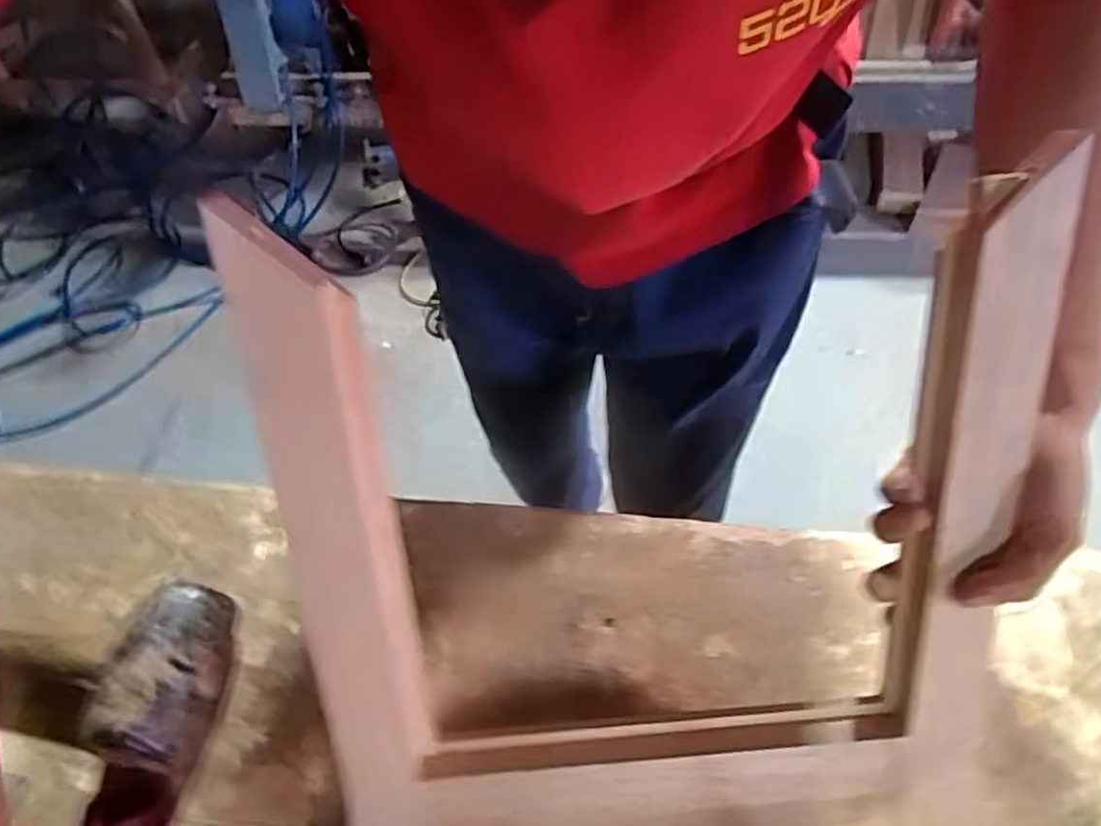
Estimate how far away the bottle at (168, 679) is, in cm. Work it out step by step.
Opposite edges: (203, 584), (124, 765)
Physical size ≈ 13.4 cm
Size in pixels = √((203 - 124)² + (765 - 584)²) = 197 px
Focal length ≈ 760 px
Depth = focal length × physical size / size in pixels = 760 × 13.4 / 197 = 51.7 cm
